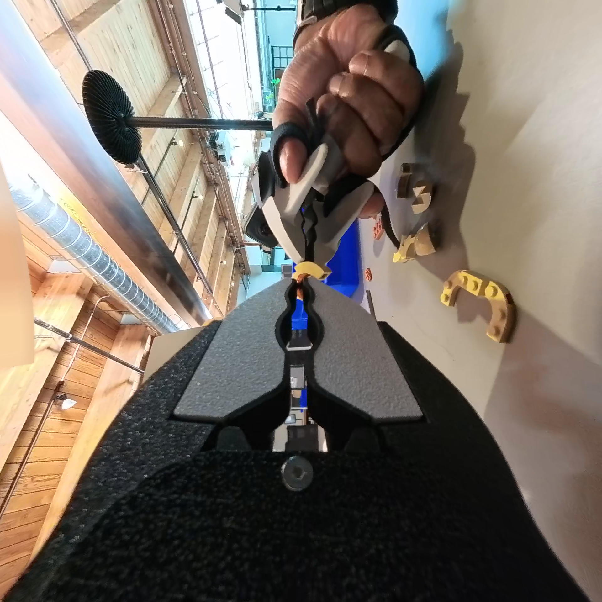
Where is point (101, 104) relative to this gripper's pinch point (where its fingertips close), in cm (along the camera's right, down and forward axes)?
(-97.1, -94.7, 108.9)

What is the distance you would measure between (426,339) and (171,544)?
0.174 m

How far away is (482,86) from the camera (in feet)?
0.415

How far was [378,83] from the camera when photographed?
6.37 inches

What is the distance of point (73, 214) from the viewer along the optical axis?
2268 mm

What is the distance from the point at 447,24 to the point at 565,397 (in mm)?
216

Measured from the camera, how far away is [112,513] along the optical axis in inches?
1.74

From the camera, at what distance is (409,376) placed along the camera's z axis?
7.3 centimetres

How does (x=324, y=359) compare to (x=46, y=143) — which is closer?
(x=324, y=359)

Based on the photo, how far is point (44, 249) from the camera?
8.316 ft

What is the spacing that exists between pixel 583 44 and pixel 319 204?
13.9cm

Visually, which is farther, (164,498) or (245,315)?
(245,315)

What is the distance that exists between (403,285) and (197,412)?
0.647ft

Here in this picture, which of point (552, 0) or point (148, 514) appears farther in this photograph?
point (552, 0)

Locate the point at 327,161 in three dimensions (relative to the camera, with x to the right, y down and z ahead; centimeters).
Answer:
(1.9, -9.8, 17.7)

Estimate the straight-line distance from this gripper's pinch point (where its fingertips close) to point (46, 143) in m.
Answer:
2.756

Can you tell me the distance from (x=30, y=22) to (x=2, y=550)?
4800mm

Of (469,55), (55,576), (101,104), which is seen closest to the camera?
(55,576)

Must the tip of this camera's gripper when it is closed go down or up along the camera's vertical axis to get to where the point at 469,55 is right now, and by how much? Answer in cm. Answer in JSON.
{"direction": "up", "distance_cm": 12.1}

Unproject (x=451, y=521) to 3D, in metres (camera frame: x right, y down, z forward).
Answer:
(0.026, 0.038, 0.043)

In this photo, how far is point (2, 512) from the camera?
6.998 feet

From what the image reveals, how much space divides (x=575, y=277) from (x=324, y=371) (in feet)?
0.290

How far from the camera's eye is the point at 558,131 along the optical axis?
0.089m

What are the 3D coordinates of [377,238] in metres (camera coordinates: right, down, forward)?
(0.084, -0.070, 0.279)

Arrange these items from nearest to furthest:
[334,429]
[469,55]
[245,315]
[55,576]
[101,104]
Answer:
[55,576]
[334,429]
[245,315]
[469,55]
[101,104]

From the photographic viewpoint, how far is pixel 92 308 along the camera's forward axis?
3156 mm

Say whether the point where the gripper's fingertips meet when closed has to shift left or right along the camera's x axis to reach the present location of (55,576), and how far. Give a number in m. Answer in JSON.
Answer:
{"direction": "left", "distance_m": 0.037}
